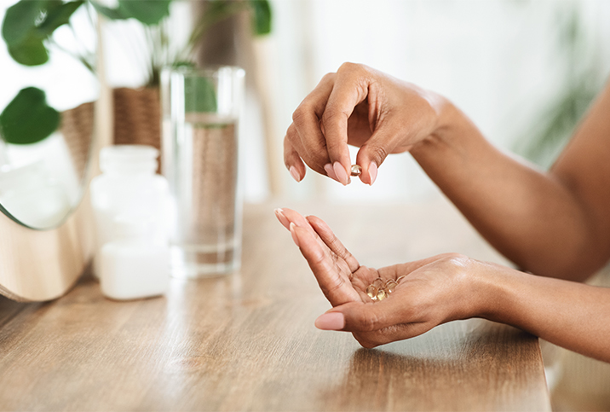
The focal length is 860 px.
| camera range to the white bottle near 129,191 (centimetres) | 64 |
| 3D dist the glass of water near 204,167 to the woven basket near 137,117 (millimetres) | 192 |
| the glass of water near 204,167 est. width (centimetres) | 6 |
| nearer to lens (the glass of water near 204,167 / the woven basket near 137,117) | glass of water |
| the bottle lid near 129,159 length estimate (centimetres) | 4 |
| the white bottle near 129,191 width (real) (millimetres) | 58 |
